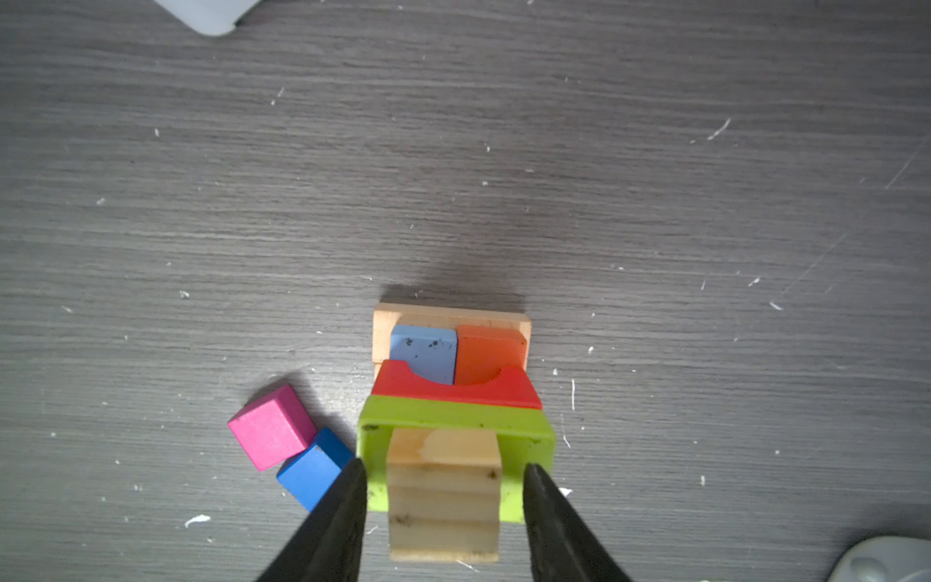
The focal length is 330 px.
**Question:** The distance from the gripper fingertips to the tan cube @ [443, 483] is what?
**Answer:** About 1.1 cm.

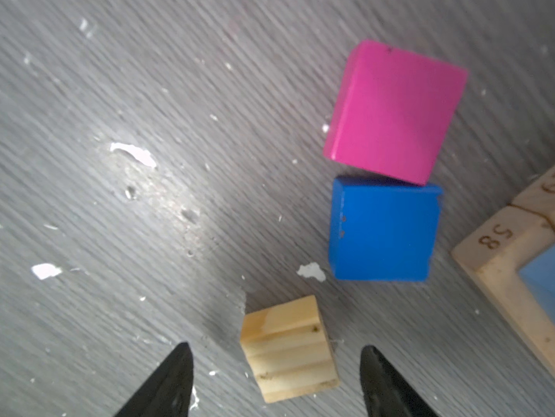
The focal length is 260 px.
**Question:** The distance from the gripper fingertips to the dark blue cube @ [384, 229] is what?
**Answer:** About 5.7 cm.

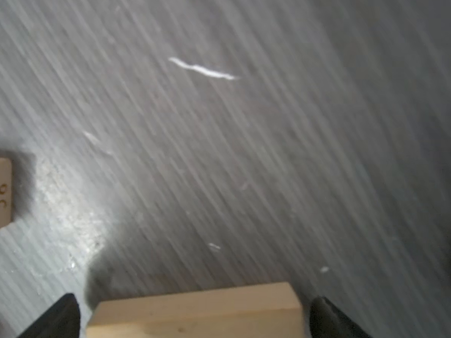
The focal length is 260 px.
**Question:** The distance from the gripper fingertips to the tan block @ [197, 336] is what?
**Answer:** About 0.9 cm.

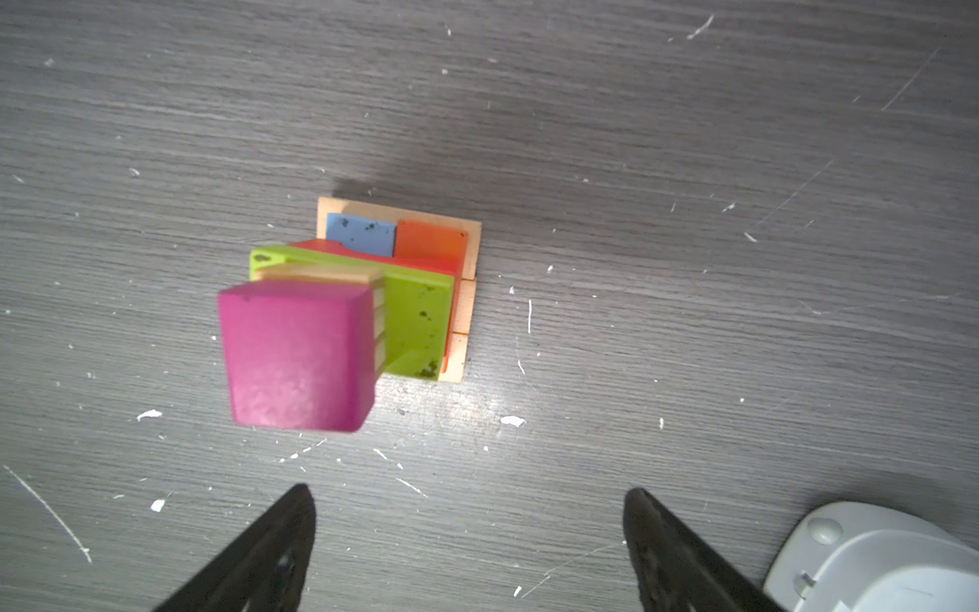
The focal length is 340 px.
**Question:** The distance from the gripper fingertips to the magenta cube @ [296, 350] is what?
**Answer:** About 5.9 cm.

